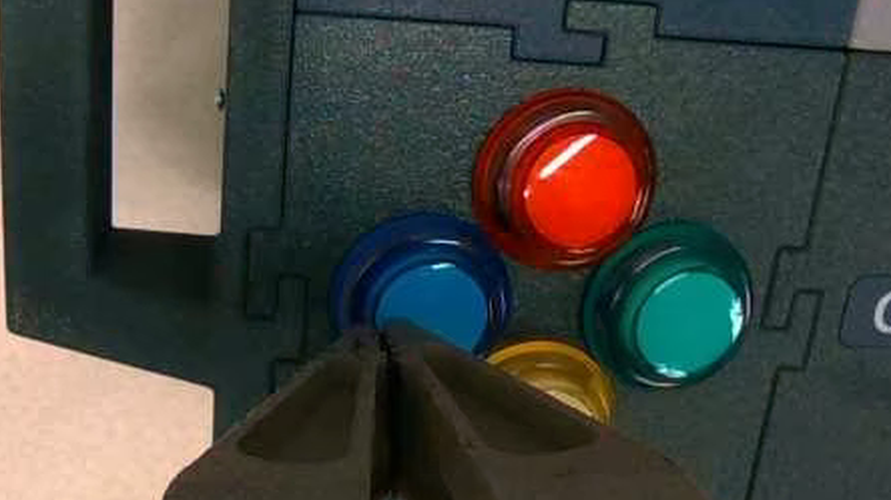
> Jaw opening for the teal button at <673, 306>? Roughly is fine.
3 centimeters.
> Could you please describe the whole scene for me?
A dark panel with puzzle-like seams holds four round, shiny buttons in red, blue, green and yellow, arranged in a diamond. A dark gripper with its jaws together reaches in from the bottom, partly covering the blue and yellow buttons. A pale surface shows at the left, including through an opening in the panel's frame.
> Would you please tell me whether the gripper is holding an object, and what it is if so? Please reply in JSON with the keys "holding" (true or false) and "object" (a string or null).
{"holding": false, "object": null}
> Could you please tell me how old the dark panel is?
I can't tell its age from the photo.
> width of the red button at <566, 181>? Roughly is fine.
3 centimeters.
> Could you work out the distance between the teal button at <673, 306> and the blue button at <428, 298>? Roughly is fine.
5 centimeters.
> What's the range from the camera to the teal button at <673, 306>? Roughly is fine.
16 centimeters.
